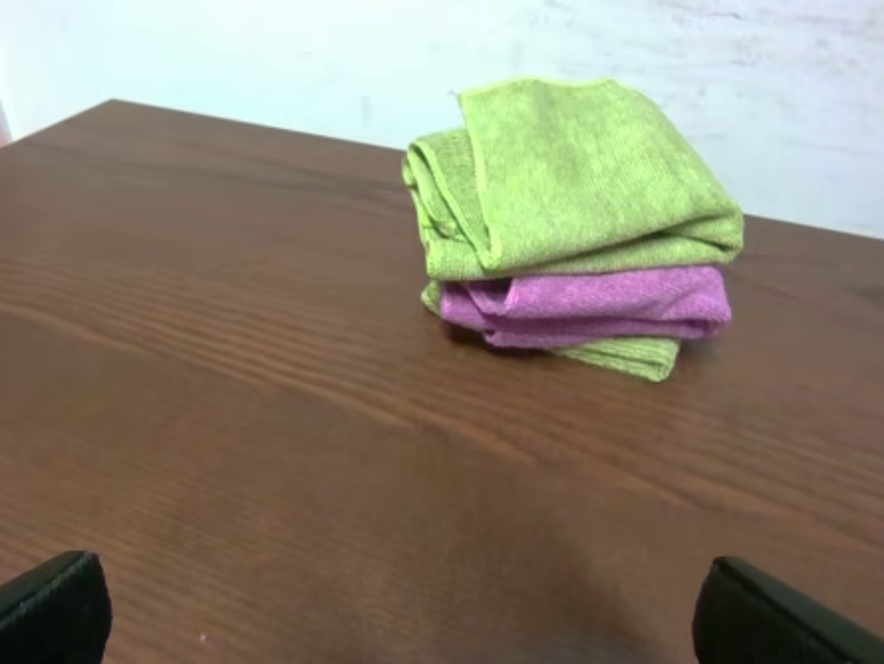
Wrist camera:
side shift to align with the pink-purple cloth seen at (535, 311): 7.0 cm right.
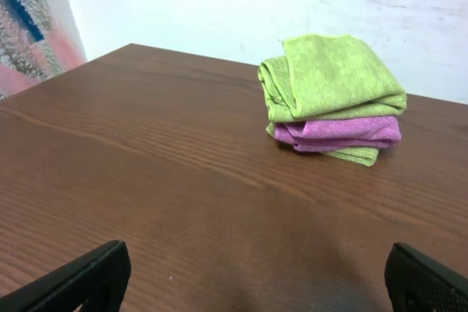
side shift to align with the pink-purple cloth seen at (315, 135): 7.0 cm right.
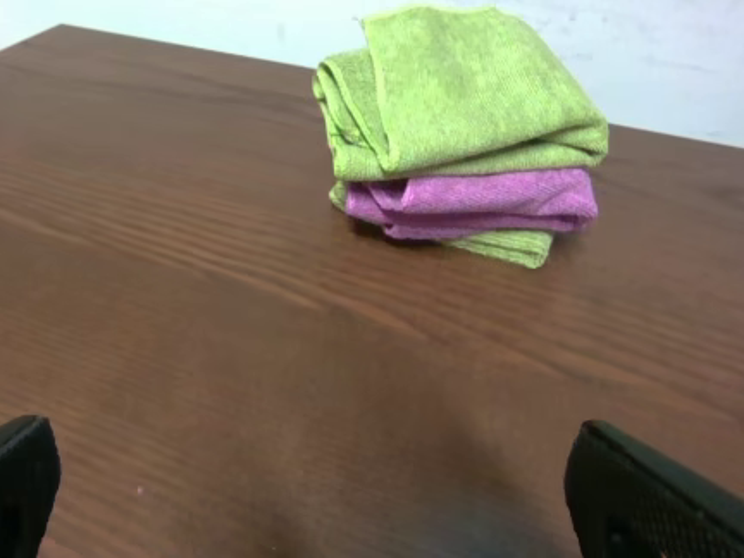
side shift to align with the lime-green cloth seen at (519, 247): 13.7 cm right.
